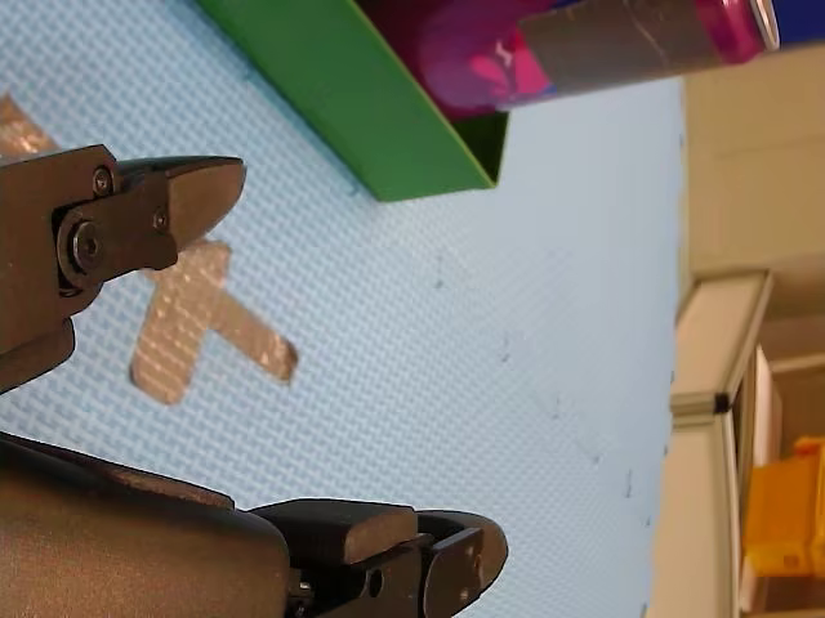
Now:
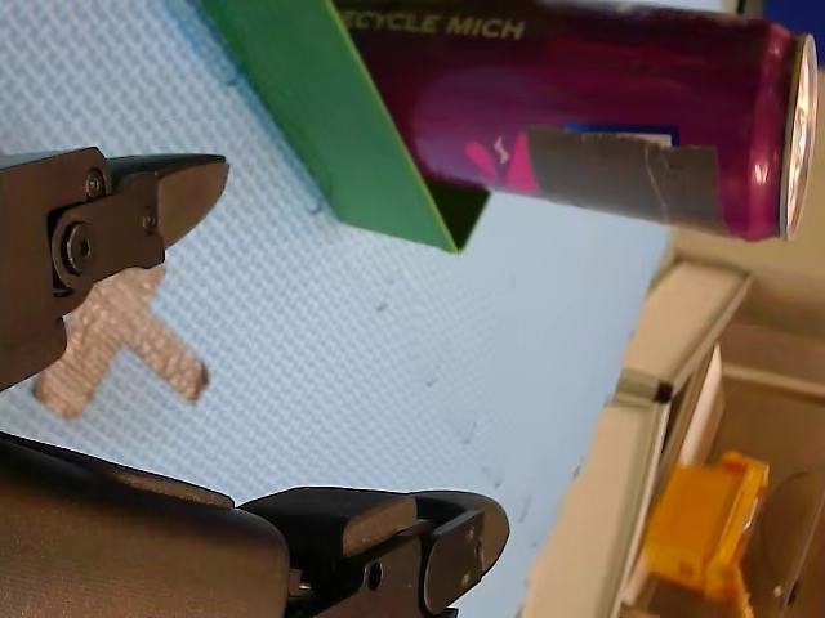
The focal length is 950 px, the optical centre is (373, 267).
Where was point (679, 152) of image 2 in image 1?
out of view
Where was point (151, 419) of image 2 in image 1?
[252, 402]
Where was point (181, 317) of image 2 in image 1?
[255, 296]
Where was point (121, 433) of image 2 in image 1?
[226, 418]
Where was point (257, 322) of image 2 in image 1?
[328, 300]
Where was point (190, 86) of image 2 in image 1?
[211, 81]
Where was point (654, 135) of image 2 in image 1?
out of view
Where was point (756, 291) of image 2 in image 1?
[778, 286]
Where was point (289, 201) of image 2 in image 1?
[326, 183]
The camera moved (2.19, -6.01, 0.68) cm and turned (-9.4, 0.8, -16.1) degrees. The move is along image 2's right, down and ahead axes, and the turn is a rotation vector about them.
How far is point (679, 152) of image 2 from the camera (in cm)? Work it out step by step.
Same point in image 1: out of view, so can't triangulate
Depth by eye ≈ 21.1 cm
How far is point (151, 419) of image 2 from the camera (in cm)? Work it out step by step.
Same point in image 1: (252, 402)
Lens distortion: too large to triangulate
Depth by eye ≈ 26.1 cm
